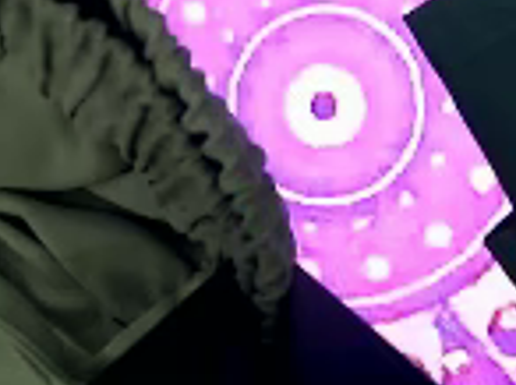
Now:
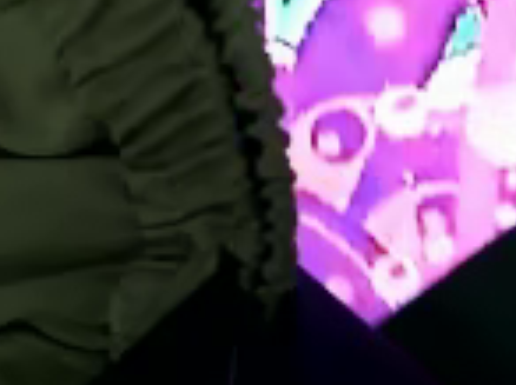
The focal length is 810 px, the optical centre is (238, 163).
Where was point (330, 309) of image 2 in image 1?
on the gripper
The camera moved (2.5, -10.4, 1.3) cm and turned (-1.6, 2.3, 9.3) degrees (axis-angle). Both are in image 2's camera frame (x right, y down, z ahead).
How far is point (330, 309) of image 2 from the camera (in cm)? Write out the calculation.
In image 1: it moves with the camera, so can't triangulate
Estimated depth ~ 13.6 cm
